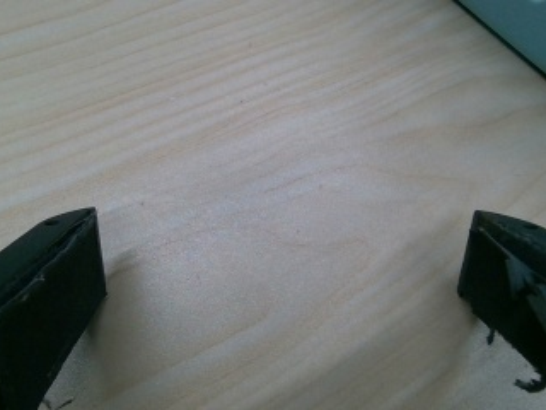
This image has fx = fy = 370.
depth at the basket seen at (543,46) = 134 millimetres
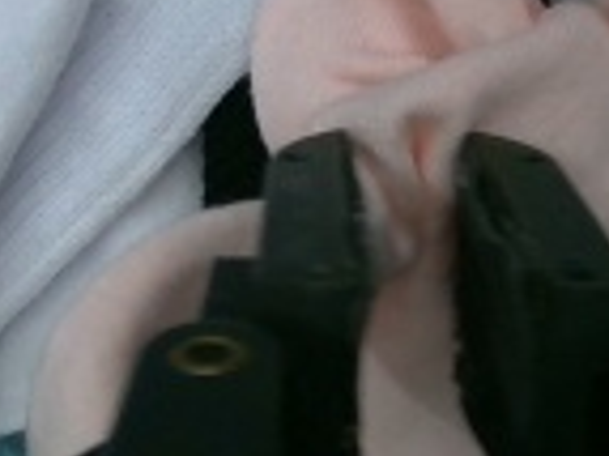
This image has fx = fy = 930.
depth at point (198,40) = 130 millimetres
